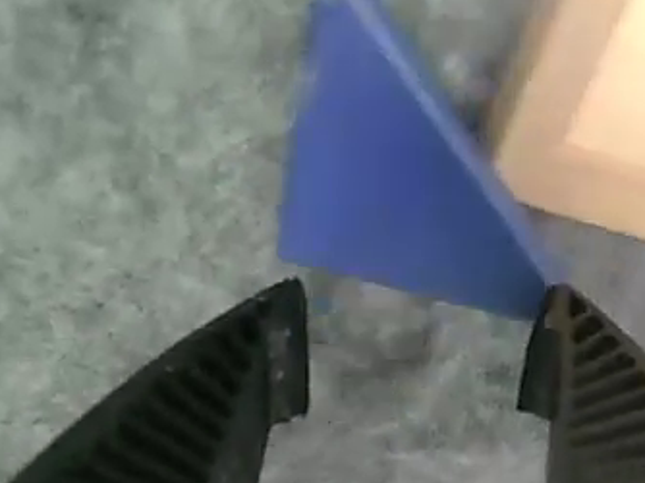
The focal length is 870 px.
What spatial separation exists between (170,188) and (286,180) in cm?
1.8

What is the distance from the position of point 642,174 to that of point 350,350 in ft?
0.19

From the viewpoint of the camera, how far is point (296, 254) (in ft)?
0.47

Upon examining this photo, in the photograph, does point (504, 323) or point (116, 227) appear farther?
point (504, 323)

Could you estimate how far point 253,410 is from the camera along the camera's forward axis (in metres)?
0.11

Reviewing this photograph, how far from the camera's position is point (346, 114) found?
0.13 metres

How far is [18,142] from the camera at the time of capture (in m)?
0.13

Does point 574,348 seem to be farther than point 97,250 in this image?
No

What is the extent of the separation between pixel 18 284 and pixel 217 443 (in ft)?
0.18

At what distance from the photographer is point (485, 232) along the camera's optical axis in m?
0.14

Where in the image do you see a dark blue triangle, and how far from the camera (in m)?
[389, 184], 0.137 m

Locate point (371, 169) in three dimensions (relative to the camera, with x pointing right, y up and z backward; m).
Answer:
(0.008, 0.011, -0.136)

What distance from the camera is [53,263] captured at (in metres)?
0.14

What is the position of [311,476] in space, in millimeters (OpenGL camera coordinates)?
(-2, -44, -169)

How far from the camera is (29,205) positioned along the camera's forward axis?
134 mm

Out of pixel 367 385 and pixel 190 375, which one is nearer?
pixel 190 375

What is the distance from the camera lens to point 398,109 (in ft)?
0.43

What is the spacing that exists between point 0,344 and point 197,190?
4.1 centimetres
